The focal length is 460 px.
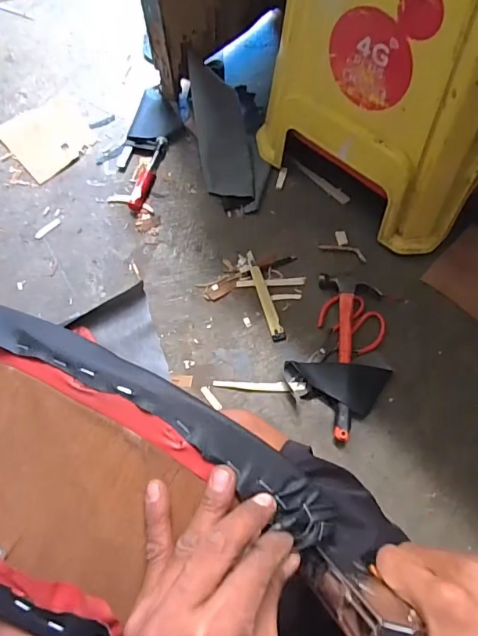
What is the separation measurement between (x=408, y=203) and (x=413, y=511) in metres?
0.444

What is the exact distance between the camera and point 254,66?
0.935 meters

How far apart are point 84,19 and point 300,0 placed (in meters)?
0.607

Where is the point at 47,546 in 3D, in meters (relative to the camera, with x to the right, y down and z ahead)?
(-0.121, 0.145, 0.280)

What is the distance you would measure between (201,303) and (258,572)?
54.5cm

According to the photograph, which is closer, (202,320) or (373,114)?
(373,114)

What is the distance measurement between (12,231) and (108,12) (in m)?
0.531

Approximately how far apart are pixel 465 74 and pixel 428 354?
0.376 metres

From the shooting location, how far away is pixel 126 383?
0.971ft

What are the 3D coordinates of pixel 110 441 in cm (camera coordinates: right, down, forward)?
(-8.3, 8.0, 29.1)

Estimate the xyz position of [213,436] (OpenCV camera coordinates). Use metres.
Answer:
(-0.017, 0.077, 0.291)

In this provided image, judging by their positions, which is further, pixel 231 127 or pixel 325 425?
pixel 231 127

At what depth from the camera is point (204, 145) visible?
0.835m

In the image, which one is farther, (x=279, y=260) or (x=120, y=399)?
(x=279, y=260)

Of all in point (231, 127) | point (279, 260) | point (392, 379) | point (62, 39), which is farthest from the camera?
point (62, 39)

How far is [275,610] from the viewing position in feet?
0.847

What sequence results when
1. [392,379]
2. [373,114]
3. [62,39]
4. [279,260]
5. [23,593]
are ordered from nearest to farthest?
[23,593], [373,114], [392,379], [279,260], [62,39]

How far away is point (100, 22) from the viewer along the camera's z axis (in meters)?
0.992

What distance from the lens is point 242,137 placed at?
2.769ft

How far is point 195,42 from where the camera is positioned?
2.684 ft

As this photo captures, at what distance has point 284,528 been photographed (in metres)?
0.280

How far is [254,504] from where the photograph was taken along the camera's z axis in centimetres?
27.7

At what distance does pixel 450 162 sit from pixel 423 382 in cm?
31.1
